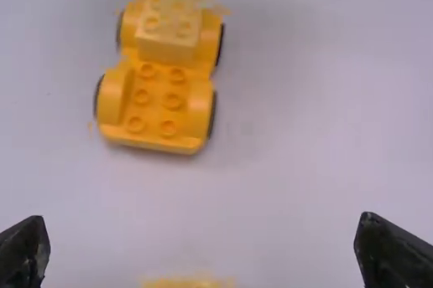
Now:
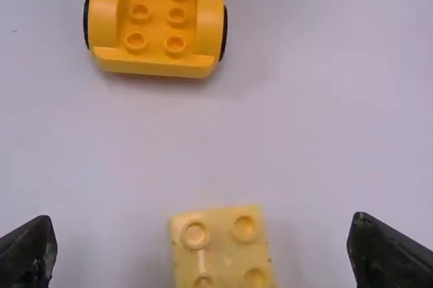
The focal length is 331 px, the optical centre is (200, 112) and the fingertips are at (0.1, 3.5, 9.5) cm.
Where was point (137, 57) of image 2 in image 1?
[135, 136]
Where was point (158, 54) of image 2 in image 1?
[153, 135]
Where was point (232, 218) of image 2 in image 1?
out of view
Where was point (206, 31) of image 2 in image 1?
[194, 117]
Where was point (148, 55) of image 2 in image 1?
[144, 135]
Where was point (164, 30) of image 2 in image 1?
[161, 113]
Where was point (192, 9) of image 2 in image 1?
[185, 95]
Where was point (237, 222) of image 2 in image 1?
out of view
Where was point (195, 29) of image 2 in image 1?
[186, 114]
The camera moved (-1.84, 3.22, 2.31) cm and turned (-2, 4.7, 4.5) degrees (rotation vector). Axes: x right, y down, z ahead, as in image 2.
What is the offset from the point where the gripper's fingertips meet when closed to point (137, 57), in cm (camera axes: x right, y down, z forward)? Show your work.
Same point in image 1: (135, 136)
Lens distortion: small
Corrected for the turn = (135, 136) rotated by (2, -4.7, -4.5) degrees = (108, 131)
Parallax in y = 131 - 57 = 74 px
Pixels from centre = 131 - 112 = 19 px
Depth = (focal length * move down - pixels from centre * move ahead) / parallax = (331 * 3.22 - 19 * 2.31) / 74 = (1065.82 - 43.89) / 74 = 1021.93 / 74 = 13.8 cm
Right of the camera = (x - centre x) * depth / focal length = (137 - 200) * 13.8 / 331 = -2.6 cm
Down from the camera = (y - centre y) * depth / focal length = (57 - 112) * 13.8 / 331 = -2.3 cm
Offset = (right, down, depth) - fingertips = (-2.6, -2.3, 13.8) - (0.1, 3.5, 9.5) = (-2.7, -5.8, 4.3) cm
Between the fingers? no
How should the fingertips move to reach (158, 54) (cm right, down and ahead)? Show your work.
Same point in image 1: (153, 135)
Lens distortion: small
Corrected for the turn = (153, 135) rotated by (2, -4.7, -4.5) degrees = (127, 128)
Parallax in y = 128 - 54 = 74 px
Pixels from centre = 128 - 112 = 16 px
Depth = (focal length * move down - pixels from centre * move ahead) / parallax = (331 * 3.22 - 16 * 2.31) / 74 = (1065.82 - 36.96) / 74 = 1028.86 / 74 = 13.9 cm
Right of the camera = (x - centre x) * depth / focal length = (158 - 200) * 13.9 / 331 = -1.8 cm
Down from the camera = (y - centre y) * depth / focal length = (54 - 112) * 13.9 / 331 = -2.4 cm
Offset = (right, down, depth) - fingertips = (-1.8, -2.4, 13.9) - (0.1, 3.5, 9.5) = (-1.9, -5.9, 4.4) cm
Between the fingers? no
